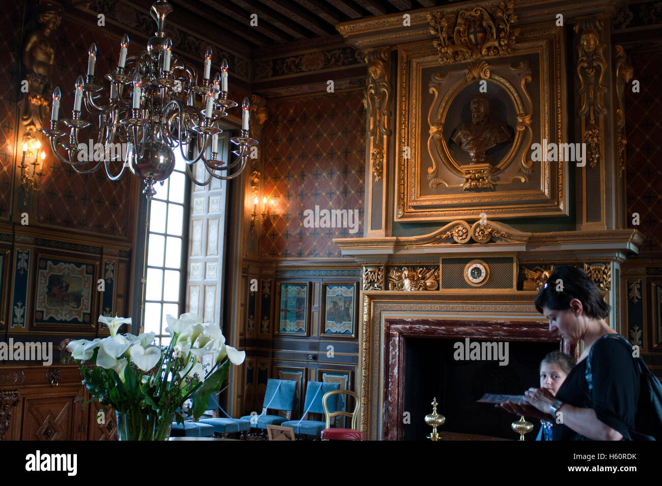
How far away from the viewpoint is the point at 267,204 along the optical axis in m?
9.27

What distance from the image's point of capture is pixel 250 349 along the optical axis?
9055mm

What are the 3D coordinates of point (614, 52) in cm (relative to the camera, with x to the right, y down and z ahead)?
(306, -205, 716)

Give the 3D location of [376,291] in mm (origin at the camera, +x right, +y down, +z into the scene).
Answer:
(527, 565, 7684)

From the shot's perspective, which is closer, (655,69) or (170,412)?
(170,412)

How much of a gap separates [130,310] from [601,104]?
5562 millimetres

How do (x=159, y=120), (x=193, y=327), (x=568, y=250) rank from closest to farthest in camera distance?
(x=193, y=327), (x=159, y=120), (x=568, y=250)

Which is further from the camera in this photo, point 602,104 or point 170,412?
point 602,104

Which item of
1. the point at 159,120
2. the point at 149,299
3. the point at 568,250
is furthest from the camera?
the point at 149,299

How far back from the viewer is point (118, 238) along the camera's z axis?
7.45 meters

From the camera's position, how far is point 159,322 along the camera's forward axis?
8.44 metres

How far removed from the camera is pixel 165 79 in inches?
152

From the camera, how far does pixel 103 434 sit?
276 inches

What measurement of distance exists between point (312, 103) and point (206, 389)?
7.33 m

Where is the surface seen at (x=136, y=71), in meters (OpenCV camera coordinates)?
(-1.14, -1.00, 3.88)

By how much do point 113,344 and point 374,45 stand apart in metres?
6.74

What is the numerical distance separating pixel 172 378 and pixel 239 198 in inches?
275

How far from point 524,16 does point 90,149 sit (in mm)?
4883

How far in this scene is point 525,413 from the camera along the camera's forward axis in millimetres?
1631

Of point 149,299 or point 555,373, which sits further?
point 149,299

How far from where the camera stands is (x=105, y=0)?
739 cm

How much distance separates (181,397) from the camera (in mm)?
2195

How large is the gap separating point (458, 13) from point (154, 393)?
6386mm
